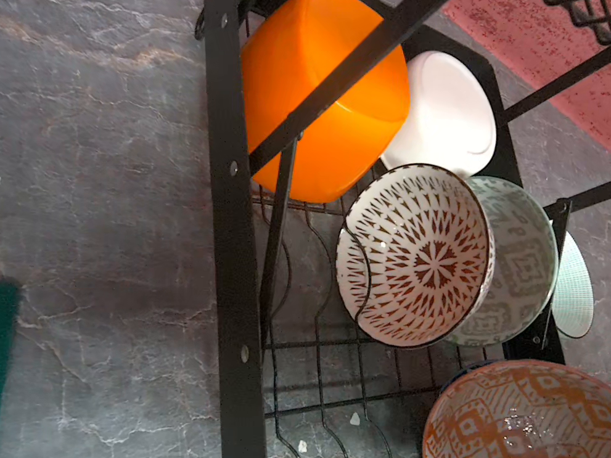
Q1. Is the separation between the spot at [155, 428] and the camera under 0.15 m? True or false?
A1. false

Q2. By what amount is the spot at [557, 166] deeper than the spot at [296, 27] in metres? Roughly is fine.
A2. 0.38 m

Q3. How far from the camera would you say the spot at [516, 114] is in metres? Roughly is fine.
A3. 0.39 m

